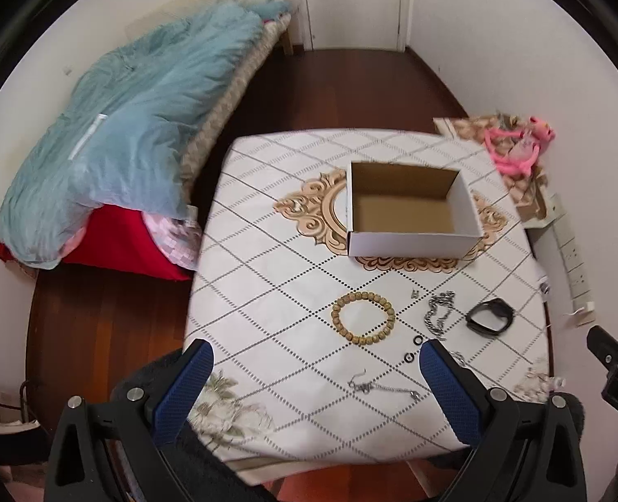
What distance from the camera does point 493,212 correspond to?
14.34 inches

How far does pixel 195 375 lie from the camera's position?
8.8cm

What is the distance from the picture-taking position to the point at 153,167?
0.379 m

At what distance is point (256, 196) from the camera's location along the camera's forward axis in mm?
421

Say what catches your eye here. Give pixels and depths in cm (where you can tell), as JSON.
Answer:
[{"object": "black wristband", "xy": [490, 316], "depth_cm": 28.9}, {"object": "empty white cardboard box", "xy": [410, 238], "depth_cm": 29.4}, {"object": "blue quilt", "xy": [123, 125], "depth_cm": 35.6}, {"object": "silver chain", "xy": [438, 315]}, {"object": "thin silver necklace", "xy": [374, 385]}, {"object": "small table", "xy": [271, 251], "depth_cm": 37.1}]

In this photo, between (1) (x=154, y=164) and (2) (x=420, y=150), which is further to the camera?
(2) (x=420, y=150)

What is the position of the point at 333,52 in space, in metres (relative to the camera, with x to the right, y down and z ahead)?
(0.199, -1.782, 1.725)

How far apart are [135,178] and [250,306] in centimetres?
31.7

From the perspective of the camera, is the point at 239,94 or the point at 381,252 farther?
the point at 239,94

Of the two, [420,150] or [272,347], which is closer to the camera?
[272,347]

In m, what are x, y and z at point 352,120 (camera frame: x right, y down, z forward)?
(0.223, -0.688, 1.187)

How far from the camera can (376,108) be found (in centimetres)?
123.2

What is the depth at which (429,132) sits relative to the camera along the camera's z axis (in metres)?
1.124

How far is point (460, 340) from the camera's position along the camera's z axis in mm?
282

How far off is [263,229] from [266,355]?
7.45 inches

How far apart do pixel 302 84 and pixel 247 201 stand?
1443 millimetres

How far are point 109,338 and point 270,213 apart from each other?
3.209 feet

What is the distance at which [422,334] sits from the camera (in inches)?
11.58
